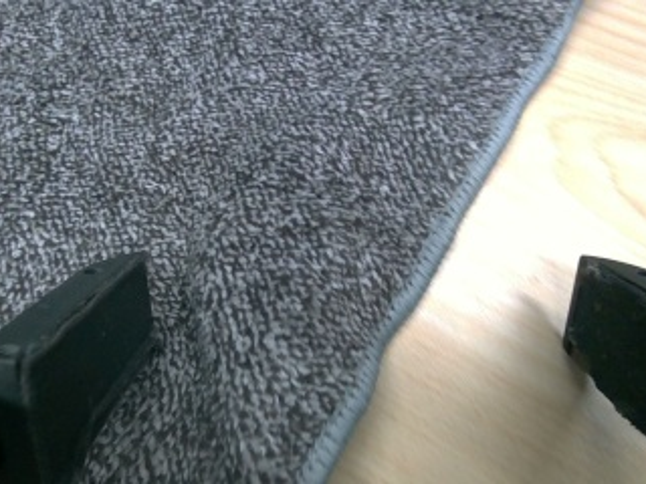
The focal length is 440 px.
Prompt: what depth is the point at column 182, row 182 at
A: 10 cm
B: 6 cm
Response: A: 10 cm

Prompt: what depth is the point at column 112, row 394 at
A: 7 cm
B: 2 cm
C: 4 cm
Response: A: 7 cm

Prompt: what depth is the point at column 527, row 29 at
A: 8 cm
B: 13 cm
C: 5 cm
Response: B: 13 cm

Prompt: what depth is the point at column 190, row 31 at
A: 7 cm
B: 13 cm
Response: B: 13 cm

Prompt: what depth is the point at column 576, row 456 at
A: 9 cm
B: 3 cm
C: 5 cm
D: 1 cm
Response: A: 9 cm

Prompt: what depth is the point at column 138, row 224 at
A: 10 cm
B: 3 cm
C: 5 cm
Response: A: 10 cm

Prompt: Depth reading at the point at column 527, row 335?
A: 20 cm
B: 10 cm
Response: B: 10 cm

